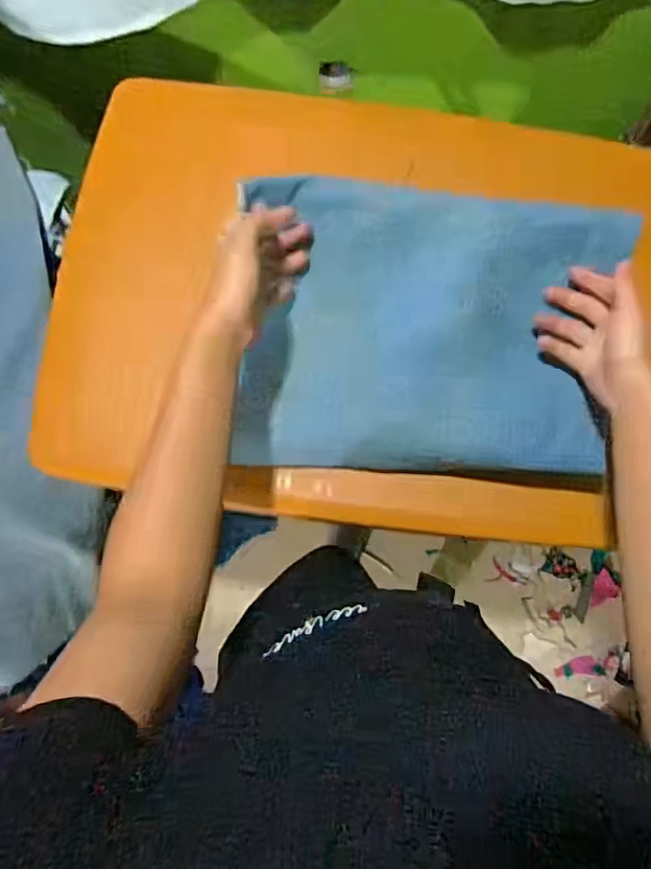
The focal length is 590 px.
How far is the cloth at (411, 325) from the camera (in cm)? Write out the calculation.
Opposite edges: (231, 439), (604, 441)
Real span: about 35.8 cm
Apparent span = sqrt((604 - 231)^2 + (441 - 439)^2) = 373 px
Depth = focal length * real span / apparent span = 590 * 35.8 / 373 = 56.6 cm
